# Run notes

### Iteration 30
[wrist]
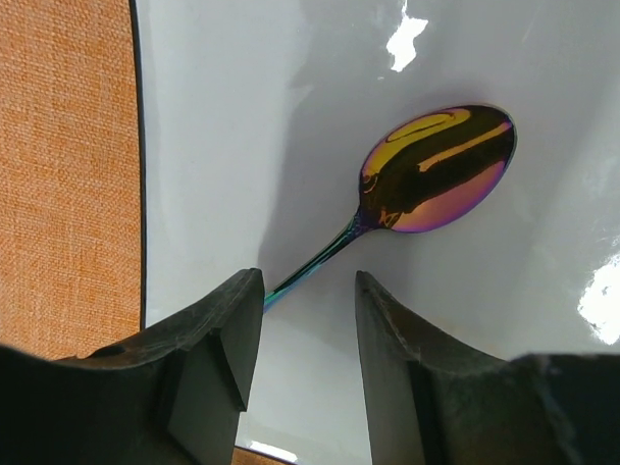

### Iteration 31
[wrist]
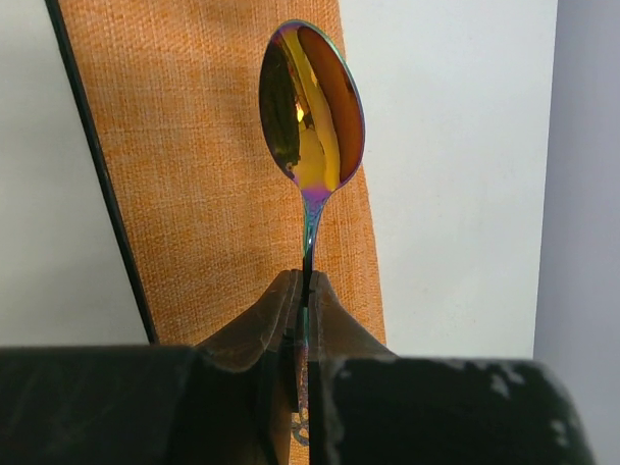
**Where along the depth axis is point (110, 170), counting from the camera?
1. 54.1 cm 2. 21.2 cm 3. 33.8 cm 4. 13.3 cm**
4

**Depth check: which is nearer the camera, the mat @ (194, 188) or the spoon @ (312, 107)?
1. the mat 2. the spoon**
2

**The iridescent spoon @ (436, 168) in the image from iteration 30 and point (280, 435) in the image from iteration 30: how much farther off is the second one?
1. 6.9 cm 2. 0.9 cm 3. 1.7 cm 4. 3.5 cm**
1

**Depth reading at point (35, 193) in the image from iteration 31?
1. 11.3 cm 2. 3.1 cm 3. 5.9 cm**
1

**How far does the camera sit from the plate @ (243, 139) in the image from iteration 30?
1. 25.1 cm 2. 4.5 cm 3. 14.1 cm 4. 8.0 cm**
3

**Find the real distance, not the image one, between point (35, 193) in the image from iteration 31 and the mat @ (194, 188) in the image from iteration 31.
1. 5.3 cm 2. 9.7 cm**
1

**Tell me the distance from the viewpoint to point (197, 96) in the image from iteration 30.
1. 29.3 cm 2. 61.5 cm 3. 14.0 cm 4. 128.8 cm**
3

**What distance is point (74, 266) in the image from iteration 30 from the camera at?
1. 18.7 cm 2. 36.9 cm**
1

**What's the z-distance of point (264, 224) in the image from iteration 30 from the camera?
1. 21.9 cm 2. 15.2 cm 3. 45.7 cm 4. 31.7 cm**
2

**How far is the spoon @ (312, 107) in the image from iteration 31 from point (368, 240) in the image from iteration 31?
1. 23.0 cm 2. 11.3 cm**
2

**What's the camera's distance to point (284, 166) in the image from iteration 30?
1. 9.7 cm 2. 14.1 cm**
2

